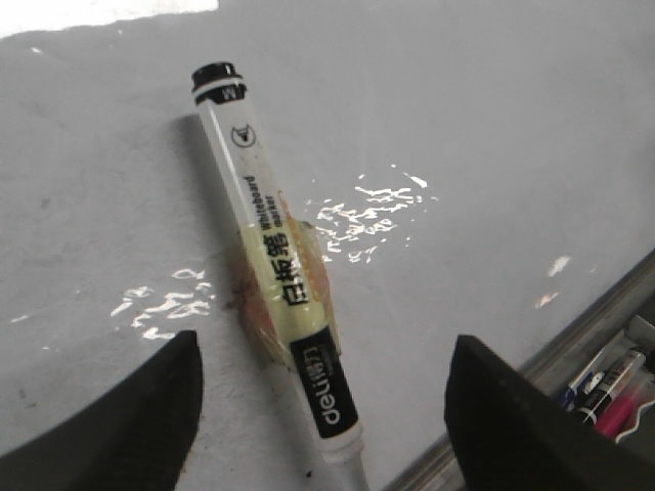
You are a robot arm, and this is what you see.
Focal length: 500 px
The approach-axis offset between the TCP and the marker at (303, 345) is 20 millimeters.
